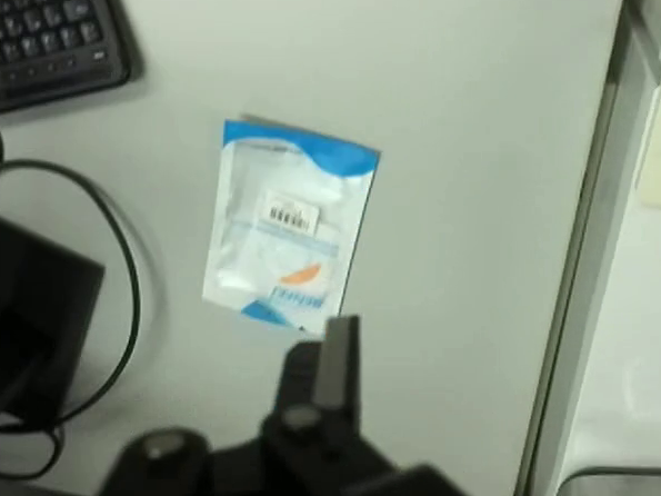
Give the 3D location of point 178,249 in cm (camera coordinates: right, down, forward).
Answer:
(-14.1, 0.2, 77.9)

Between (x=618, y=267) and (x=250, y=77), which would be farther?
(x=250, y=77)

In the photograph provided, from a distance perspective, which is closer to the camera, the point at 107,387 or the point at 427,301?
the point at 427,301

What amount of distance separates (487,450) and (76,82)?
1.645 ft

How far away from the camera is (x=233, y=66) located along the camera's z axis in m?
0.687

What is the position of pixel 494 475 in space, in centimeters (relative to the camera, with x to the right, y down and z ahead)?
(16.3, 22.5, 78.9)

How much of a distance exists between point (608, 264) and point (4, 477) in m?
0.740

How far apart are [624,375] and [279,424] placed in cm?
51.8

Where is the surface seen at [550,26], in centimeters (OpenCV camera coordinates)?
(16.6, -16.7, 60.7)

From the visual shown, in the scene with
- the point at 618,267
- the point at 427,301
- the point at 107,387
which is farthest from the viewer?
the point at 107,387

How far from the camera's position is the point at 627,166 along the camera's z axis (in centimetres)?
53.6

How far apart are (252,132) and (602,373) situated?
34.9 centimetres

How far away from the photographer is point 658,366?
573 millimetres

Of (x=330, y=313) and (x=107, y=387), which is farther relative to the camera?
(x=107, y=387)

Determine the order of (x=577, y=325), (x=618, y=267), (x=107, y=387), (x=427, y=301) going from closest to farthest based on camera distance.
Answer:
1. (x=618, y=267)
2. (x=577, y=325)
3. (x=427, y=301)
4. (x=107, y=387)

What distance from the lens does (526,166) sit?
65.8 centimetres

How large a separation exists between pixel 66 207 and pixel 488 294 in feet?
1.320

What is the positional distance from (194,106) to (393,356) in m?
0.288

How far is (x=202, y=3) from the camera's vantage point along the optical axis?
2.200ft

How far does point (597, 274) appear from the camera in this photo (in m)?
0.590

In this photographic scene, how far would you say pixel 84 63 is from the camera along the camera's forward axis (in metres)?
0.702

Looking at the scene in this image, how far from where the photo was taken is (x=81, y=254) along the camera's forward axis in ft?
2.661

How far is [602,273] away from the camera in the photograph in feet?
1.877
